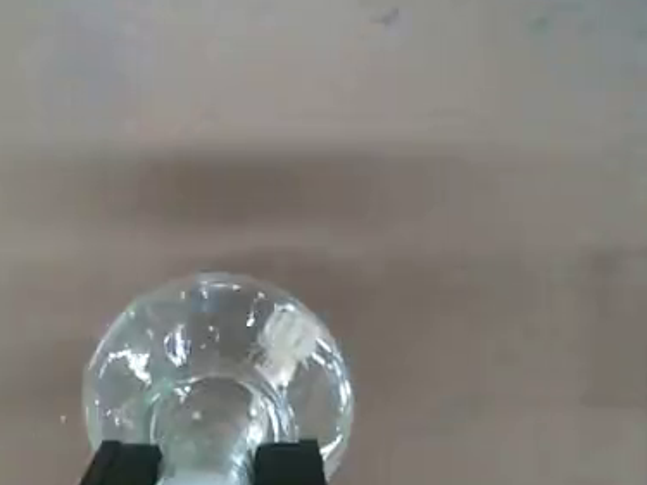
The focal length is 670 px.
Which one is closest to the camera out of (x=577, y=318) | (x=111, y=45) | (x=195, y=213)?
(x=111, y=45)

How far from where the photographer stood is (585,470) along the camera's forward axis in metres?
0.33

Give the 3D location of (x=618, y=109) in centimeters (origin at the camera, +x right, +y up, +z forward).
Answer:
(12.2, 5.5, 29.3)

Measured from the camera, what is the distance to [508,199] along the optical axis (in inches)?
11.63

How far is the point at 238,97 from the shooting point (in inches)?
10.61

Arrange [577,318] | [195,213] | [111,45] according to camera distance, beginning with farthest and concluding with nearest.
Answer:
[577,318] → [195,213] → [111,45]

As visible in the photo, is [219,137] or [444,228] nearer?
[219,137]

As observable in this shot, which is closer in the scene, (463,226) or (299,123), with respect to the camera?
(299,123)

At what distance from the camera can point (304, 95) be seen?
0.896ft

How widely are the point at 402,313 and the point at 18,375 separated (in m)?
0.17

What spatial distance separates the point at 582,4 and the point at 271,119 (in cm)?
13.2

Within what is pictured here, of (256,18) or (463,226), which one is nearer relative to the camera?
(256,18)

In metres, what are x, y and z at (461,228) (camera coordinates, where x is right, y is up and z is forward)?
(0.059, 0.006, 0.296)

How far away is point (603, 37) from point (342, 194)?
122 mm

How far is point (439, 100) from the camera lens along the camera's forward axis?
0.28 metres

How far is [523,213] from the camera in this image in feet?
0.98

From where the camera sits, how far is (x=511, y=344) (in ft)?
1.02

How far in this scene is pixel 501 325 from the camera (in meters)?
0.31

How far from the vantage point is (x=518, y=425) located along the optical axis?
322 mm

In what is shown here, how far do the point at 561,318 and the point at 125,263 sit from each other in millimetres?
196

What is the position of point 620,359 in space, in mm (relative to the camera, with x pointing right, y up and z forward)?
(136, -55, 321)

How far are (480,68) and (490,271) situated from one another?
8.7 cm

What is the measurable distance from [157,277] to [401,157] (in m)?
0.12
